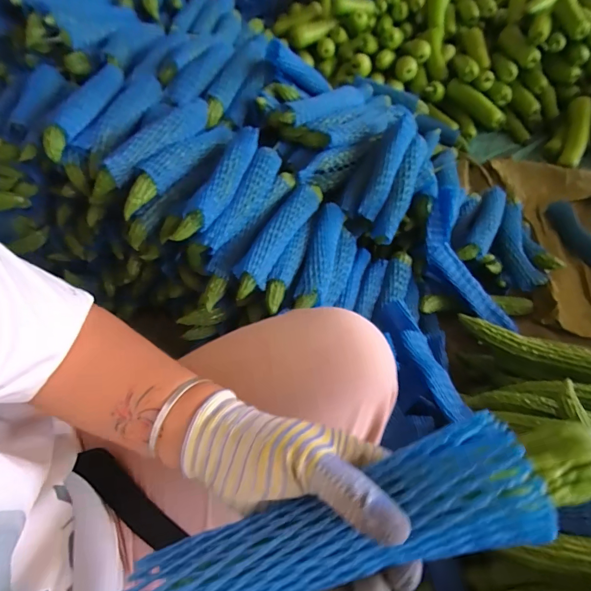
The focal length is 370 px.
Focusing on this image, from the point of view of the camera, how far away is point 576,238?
952mm

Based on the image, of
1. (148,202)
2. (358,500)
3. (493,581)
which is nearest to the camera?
(358,500)

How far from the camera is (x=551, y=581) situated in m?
0.444

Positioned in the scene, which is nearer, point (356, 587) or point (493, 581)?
point (356, 587)

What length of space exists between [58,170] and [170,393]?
58.0 cm

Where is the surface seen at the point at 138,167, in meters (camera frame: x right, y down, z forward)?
(-0.254, -0.207, 0.604)

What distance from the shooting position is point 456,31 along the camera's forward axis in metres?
1.342

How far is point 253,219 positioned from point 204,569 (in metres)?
0.543

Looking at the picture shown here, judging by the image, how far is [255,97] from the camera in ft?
2.607

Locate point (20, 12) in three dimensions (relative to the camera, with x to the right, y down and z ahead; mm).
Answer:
(-559, -575, 759)

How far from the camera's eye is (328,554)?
20.4 cm

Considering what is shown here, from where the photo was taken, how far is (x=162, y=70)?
79.0 cm

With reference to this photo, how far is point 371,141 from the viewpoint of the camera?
79.8cm

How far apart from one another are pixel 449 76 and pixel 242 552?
1503 millimetres

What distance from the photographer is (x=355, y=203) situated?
78.7 cm

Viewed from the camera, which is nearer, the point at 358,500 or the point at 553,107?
the point at 358,500

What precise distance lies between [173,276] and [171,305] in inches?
2.65

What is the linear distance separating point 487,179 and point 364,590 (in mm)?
1137

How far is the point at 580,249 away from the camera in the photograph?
94.4cm

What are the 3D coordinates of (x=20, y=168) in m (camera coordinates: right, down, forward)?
(-0.496, -0.229, 0.674)

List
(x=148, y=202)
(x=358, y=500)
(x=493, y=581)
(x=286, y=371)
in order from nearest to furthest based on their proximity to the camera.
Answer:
1. (x=358, y=500)
2. (x=286, y=371)
3. (x=493, y=581)
4. (x=148, y=202)

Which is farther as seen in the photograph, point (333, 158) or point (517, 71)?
point (517, 71)

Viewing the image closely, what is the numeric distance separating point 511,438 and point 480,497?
0.034m
